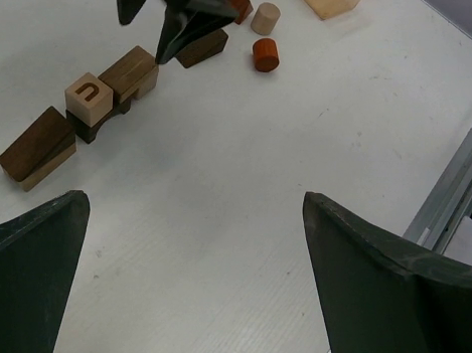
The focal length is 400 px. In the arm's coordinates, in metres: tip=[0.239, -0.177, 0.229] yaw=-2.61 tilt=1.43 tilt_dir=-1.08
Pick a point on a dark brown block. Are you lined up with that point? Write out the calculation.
Dark brown block: at (205, 47)
Where the gripper would land if lowered vertically: (138, 305)
Offset right in the picture: about 0.048 m
Offset up in the picture: about 0.285 m
Picture right, in the arm's axes = (cos(yaw), sin(yaw)) = (cos(-2.61), sin(-2.61)) = (-0.862, -0.507)
Picture up, in the arm's axes = (-sin(yaw), cos(yaw)) = (0.507, -0.862)
Move = offset right * picture right + offset up * picture up = 0.048 * (-0.862, -0.507) + 0.285 * (0.507, -0.862) = (0.103, -0.270) m
Goal = tip + move = (0.239, -0.177) + (0.103, -0.270) = (0.342, -0.447) m
Length of the move = sqrt(0.103^2 + (-0.270)^2) = 0.289 m
Lined up (within 0.02 m)? 0.289 >= 0.02, so no
